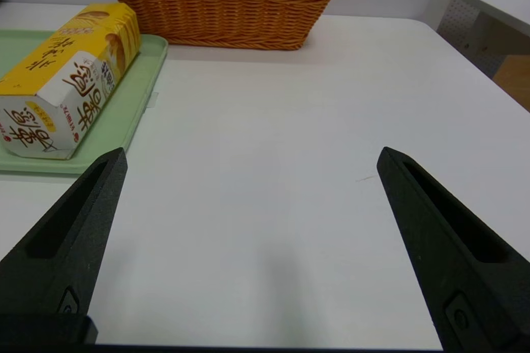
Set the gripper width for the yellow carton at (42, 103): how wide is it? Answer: ~3.0 inches
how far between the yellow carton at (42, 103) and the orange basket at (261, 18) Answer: ~11.3 inches
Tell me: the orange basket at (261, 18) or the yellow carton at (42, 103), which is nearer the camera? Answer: the yellow carton
